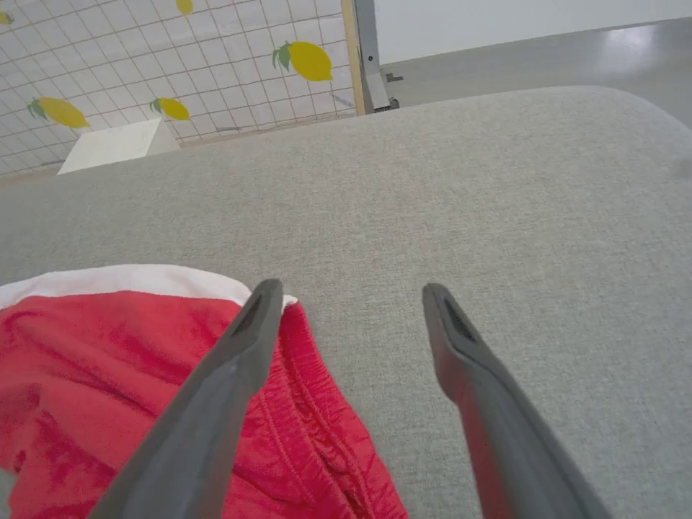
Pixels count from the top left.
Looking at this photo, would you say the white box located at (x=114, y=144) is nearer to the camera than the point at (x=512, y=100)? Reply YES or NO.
NO
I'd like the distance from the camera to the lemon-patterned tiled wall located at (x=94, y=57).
around 69.6 cm
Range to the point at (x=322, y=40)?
around 70.0 cm
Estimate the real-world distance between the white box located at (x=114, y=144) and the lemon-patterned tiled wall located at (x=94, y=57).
around 17.8 cm
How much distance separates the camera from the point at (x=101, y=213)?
around 31.0 cm
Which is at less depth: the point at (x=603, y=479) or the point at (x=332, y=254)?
the point at (x=603, y=479)
